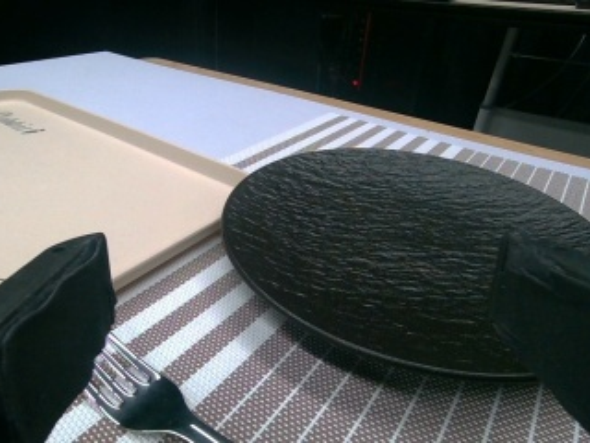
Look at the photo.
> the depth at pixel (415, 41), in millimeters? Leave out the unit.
1707
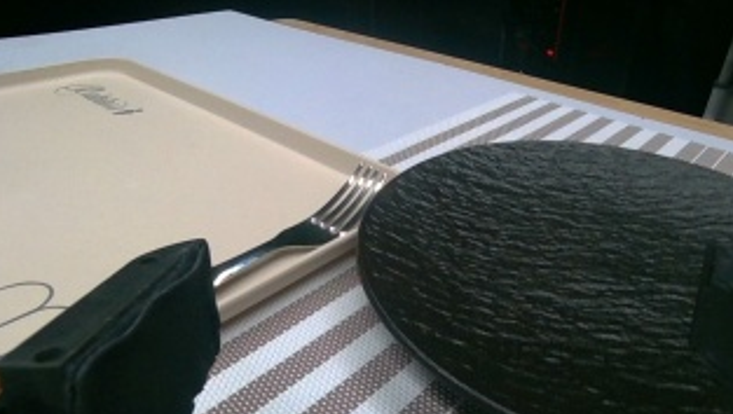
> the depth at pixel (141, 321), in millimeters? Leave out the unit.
70
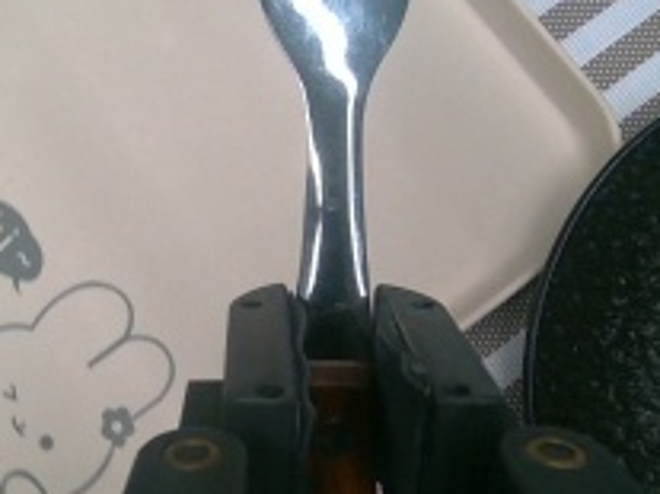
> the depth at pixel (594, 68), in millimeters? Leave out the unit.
250
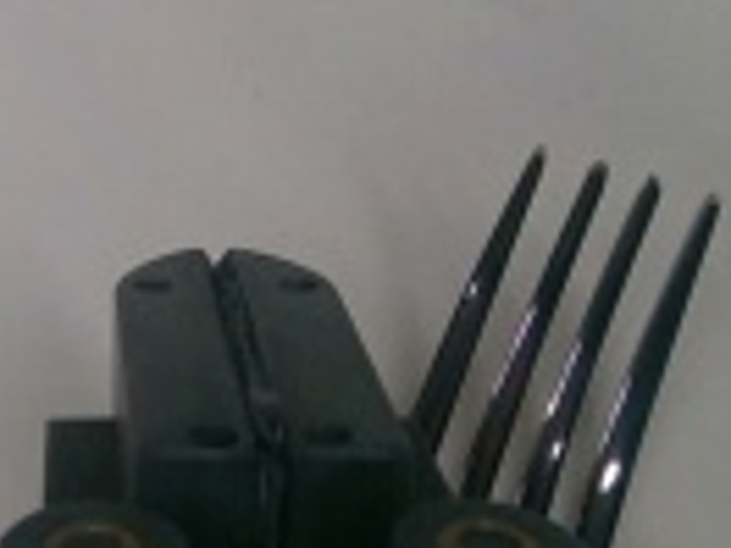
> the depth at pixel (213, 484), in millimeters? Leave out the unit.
75
